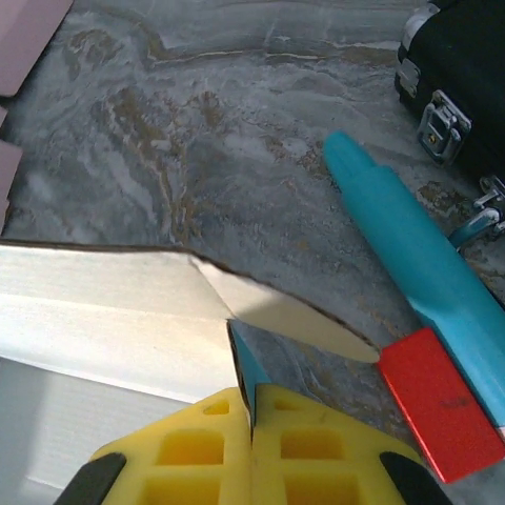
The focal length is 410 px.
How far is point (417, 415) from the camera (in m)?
0.18
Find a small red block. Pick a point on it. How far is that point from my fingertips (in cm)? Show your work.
Where the fingertips would meet: at (252, 408), depth ~ 9.3 cm
Small red block: at (460, 442), depth ~ 17.2 cm
Forward = object depth - fingertip depth = 17.2 - 9.3 = 7.9 cm
Right of the fingertips ~ 8.9 cm
Down from the fingertips ~ 4.5 cm
Straight-line distance = sqrt(forward**2 + right**2 + down**2) = sqrt(7.9**2 + 8.9**2 + 4.5**2) = 12.7 cm
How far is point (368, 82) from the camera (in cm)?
26.4
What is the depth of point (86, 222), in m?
0.28
